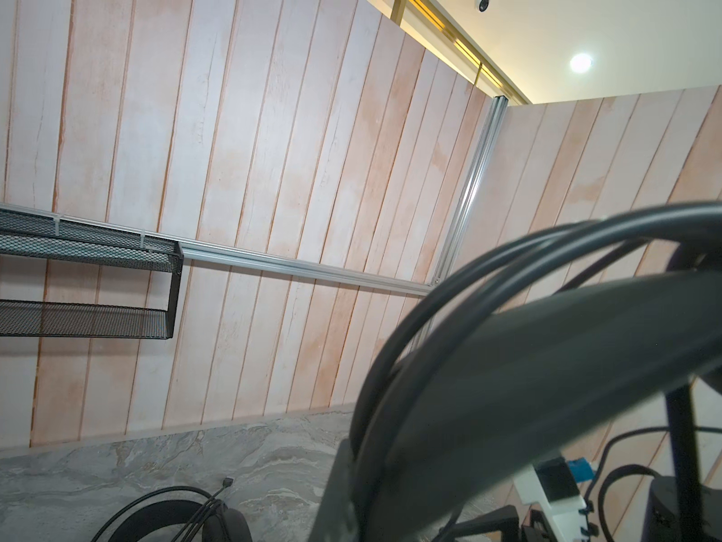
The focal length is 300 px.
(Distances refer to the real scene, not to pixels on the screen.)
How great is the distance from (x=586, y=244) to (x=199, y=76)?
0.675 metres

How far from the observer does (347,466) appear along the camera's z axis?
7.7cm

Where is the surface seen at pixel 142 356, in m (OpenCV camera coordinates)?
(-0.441, 0.162, 0.609)

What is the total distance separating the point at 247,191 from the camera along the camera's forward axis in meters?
0.645

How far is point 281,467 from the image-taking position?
63.2 cm

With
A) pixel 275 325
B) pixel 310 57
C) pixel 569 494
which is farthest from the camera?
pixel 275 325

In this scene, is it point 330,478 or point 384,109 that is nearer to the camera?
point 330,478

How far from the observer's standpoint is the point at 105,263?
426 millimetres

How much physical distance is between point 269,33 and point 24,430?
81.4 centimetres

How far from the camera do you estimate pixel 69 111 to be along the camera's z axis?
0.474 meters

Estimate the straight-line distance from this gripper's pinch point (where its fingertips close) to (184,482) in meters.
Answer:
0.630

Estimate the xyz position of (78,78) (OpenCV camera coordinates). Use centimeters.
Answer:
(-43.1, -27.3, 47.0)

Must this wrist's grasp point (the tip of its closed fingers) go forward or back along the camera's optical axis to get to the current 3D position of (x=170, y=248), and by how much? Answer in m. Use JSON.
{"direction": "forward", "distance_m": 0.417}

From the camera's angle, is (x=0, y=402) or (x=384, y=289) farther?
(x=384, y=289)

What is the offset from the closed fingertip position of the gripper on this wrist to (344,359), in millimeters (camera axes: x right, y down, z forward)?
(-50, 195, 810)

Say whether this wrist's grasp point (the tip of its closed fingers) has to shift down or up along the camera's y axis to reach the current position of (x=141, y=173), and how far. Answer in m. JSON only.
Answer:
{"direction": "up", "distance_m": 0.213}

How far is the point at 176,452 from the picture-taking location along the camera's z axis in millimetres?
594

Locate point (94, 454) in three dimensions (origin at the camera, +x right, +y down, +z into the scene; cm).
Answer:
(-48.3, 31.1, 54.1)

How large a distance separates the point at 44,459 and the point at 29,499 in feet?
0.245

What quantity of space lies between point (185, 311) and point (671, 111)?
1.074 metres

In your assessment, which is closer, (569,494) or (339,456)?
(339,456)

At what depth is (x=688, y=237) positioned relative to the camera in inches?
2.64

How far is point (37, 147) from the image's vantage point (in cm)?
46.3

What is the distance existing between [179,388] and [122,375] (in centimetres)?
10.9

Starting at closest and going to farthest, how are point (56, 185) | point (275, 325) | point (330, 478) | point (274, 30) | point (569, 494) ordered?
point (330, 478) < point (569, 494) < point (56, 185) < point (274, 30) < point (275, 325)

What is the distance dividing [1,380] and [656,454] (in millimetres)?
1186

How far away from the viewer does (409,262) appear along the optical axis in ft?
3.091
